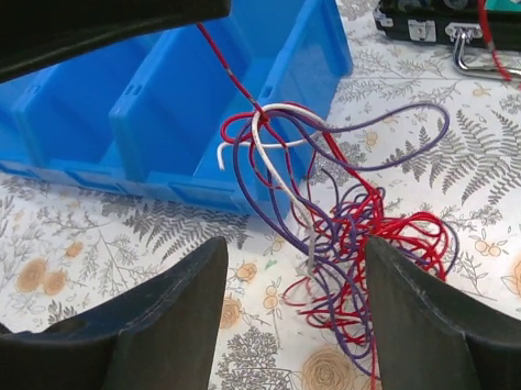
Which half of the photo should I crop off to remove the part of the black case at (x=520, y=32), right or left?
Right.
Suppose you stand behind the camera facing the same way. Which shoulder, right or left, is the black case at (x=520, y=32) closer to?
Right.
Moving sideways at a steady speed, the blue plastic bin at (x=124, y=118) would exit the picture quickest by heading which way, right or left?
Left.
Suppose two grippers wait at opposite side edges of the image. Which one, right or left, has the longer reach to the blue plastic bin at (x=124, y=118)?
Right.
